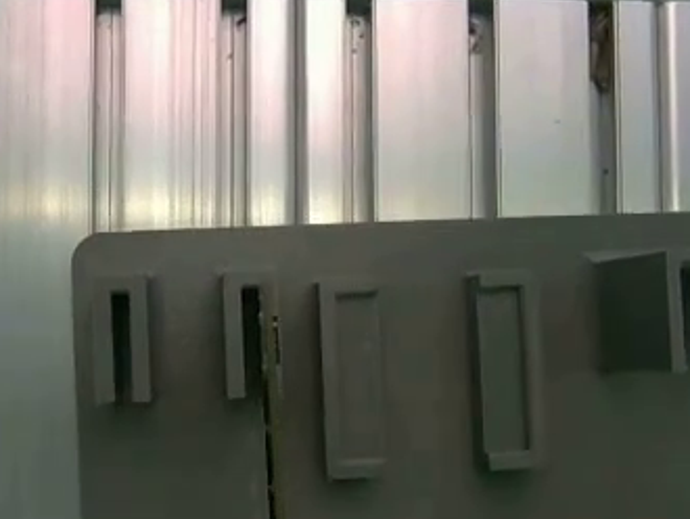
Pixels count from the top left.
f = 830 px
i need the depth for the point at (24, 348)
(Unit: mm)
243 millimeters

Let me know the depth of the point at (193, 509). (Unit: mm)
241 millimeters

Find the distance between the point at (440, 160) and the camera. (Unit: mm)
271 millimeters

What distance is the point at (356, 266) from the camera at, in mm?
254 millimeters

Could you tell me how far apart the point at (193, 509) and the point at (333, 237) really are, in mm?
92 millimeters

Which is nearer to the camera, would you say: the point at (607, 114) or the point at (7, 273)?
The point at (7, 273)

